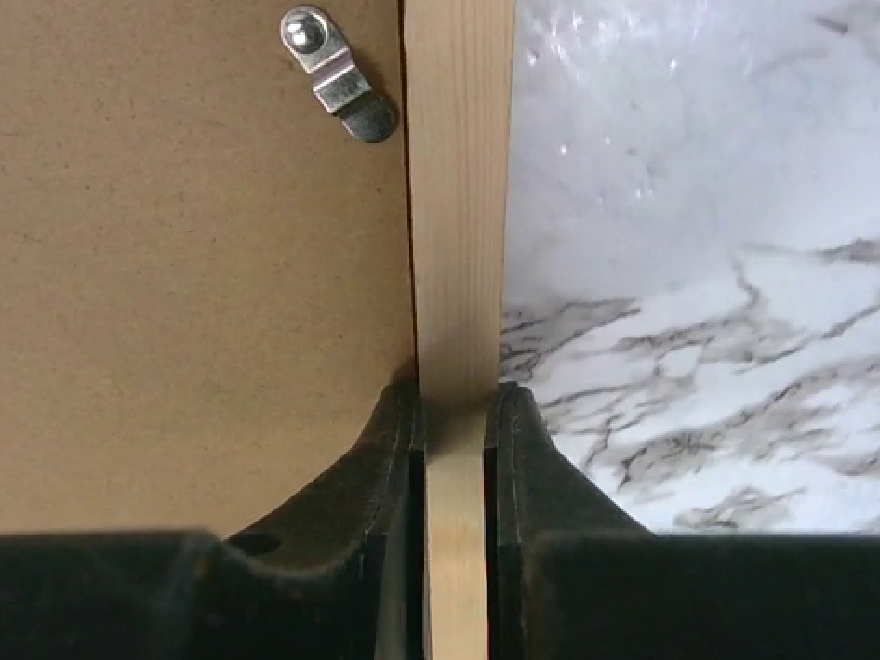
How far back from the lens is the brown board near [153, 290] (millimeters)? Around 137 mm.
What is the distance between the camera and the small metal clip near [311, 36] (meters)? Around 0.109 m.
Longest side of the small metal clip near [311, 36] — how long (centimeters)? Around 2.3 cm.
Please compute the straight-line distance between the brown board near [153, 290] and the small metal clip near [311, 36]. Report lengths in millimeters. Around 59 mm.
